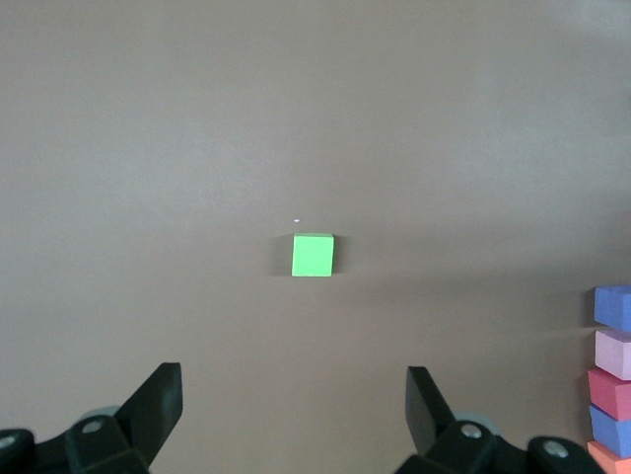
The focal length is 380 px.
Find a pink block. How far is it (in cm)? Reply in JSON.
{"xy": [612, 341], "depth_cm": 62.3}
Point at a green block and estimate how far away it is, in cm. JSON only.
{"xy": [312, 247], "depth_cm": 57.0}
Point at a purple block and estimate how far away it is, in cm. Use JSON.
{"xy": [612, 308], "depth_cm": 62.0}
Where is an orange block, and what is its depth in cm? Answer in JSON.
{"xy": [603, 454], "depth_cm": 64.3}
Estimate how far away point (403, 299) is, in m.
0.642
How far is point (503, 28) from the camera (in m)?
0.600
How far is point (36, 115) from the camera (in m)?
0.600
